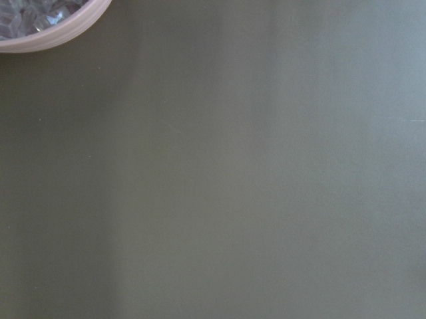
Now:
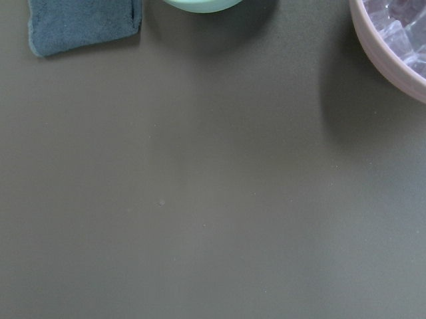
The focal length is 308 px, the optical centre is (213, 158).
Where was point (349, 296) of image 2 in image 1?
out of view
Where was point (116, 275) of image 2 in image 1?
out of view
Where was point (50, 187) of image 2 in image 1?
out of view
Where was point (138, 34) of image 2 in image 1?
out of view
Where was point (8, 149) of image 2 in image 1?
out of view
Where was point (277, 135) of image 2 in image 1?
out of view
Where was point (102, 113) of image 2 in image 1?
out of view
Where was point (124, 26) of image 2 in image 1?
out of view
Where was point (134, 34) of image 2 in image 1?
out of view
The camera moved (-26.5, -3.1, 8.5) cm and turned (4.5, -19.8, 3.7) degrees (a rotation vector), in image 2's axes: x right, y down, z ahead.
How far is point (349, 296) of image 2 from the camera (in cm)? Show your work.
In image 1: out of view, so can't triangulate
Depth ≈ 26.8 cm
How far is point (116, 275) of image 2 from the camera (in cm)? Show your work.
In image 1: out of view, so can't triangulate
Depth ≈ 31.2 cm
